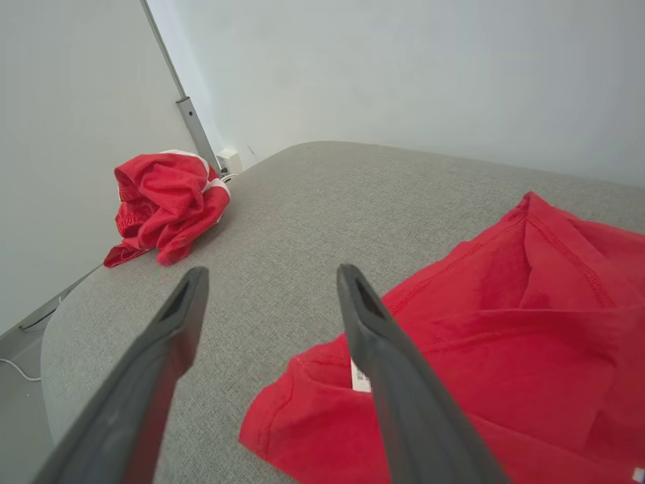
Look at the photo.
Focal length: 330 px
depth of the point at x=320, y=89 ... 652mm
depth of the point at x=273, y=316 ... 241mm
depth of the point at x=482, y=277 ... 217mm
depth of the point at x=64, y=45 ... 674mm
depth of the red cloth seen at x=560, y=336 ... 159mm
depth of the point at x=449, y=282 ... 220mm
